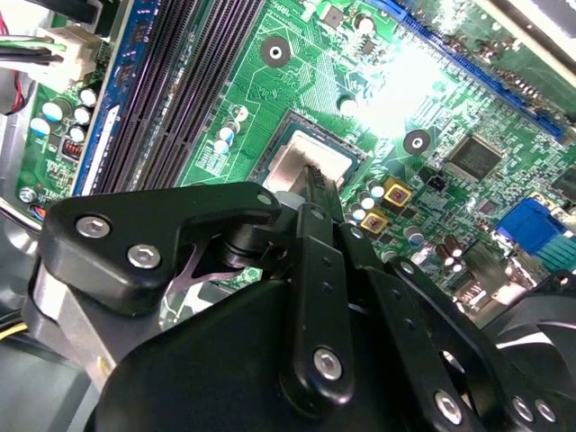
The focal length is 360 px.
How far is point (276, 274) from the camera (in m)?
0.10
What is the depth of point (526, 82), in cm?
10.7
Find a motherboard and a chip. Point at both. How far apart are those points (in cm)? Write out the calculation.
Motherboard: pixel (438, 123), depth ≈ 15.9 cm
Chip: pixel (472, 159), depth ≈ 16.6 cm
Offset in the image plane ≈ 2.4 cm
Depth offset = 16.6 − 15.9 = 0.7 cm
Total distance = √(offset in the image plane² + depth offset²) = √(2.4² + 0.7²) = 2.5 cm
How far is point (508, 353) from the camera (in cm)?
15.1
